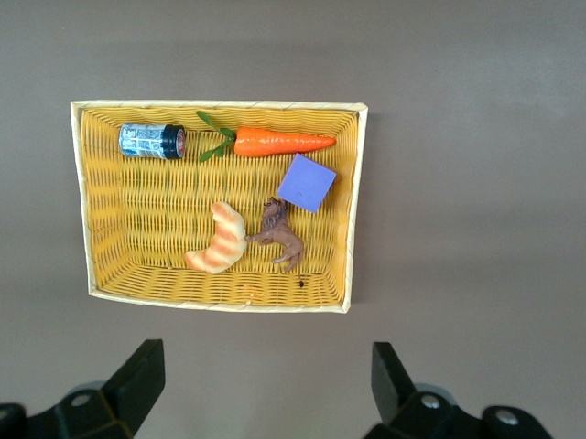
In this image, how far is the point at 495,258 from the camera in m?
0.55

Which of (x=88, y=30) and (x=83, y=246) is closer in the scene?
(x=88, y=30)

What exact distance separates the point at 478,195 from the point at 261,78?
364mm

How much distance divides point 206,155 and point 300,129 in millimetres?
144

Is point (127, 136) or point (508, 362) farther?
point (508, 362)

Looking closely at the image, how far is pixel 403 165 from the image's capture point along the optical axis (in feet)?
1.72

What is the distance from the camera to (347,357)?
58.9 centimetres

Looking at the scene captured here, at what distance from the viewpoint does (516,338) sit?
1.873 ft

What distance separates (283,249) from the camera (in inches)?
21.76

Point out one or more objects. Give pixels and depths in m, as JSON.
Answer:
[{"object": "yellow basket", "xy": [352, 201], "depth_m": 0.472}]

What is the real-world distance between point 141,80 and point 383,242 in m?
0.43

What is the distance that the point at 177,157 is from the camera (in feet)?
1.64

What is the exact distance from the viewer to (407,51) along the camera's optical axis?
49.3 centimetres

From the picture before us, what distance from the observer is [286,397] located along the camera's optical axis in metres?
0.61

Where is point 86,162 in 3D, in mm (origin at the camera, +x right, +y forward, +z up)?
(-286, 483, 81)

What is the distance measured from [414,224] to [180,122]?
1.225ft

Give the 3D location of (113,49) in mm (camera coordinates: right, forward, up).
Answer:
(-263, 506, 247)
